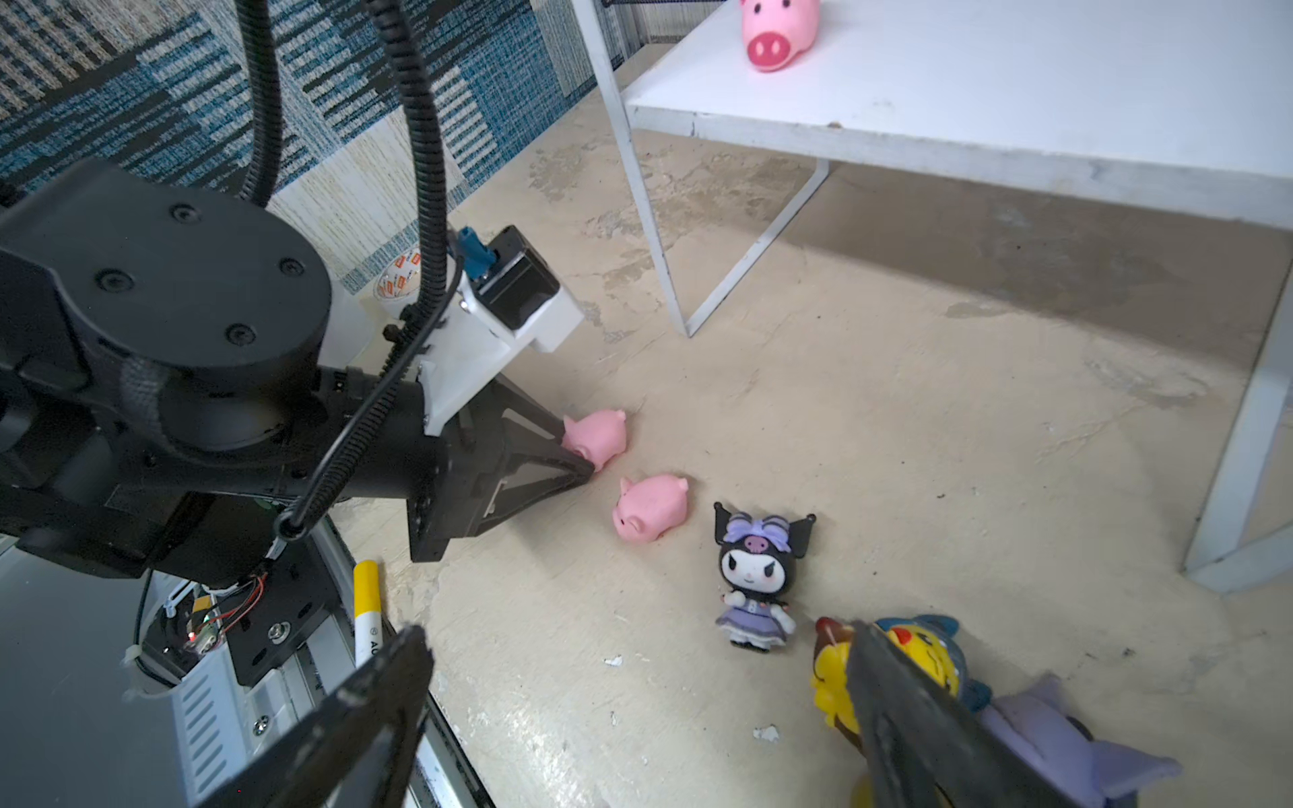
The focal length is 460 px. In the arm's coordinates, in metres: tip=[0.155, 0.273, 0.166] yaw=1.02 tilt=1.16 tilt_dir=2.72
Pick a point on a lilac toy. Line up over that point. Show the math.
Lilac toy: at (1071, 741)
Spot straight below the gripper: (734, 726)
Error right in the image ≈ 0.116 m
Error up in the image ≈ -0.011 m
Image right, in the arm's axes = (cos(yaw), sin(yaw)) = (cos(1.02), sin(1.02)) = (0.523, 0.852)
Image up, in the arm's axes = (-sin(yaw), cos(yaw)) = (-0.852, 0.523)
Move = error right × image right + error up × image up = 0.116 × (0.523, 0.852) + (-0.011) × (-0.852, 0.523) = (0.070, 0.093) m
Target = tip + move = (0.155, 0.273) + (0.070, 0.093) = (0.225, 0.366) m
Length of the move = √(0.070² + 0.093²) = 0.116 m
Lined up already (within 0.02 m)? 0.116 ≥ 0.02, so no
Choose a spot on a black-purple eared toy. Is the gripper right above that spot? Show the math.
Black-purple eared toy: at (759, 573)
Spot straight below the gripper: (734, 726)
Error right in the image ≈ 0.024 m
Error up in the image ≈ 0.053 m
Image right, in the arm's axes = (cos(yaw), sin(yaw)) = (cos(1.02), sin(1.02)) = (0.523, 0.852)
Image up, in the arm's axes = (-sin(yaw), cos(yaw)) = (-0.852, 0.523)
Move = error right × image right + error up × image up = 0.024 × (0.523, 0.852) + 0.053 × (-0.852, 0.523) = (-0.033, 0.048) m
Target = tip + move = (0.155, 0.273) + (-0.033, 0.048) = (0.122, 0.321) m
Length of the move = √((-0.033)² + 0.048²) = 0.058 m
Lined up (within 0.02 m)? 0.058 ≥ 0.02, so no
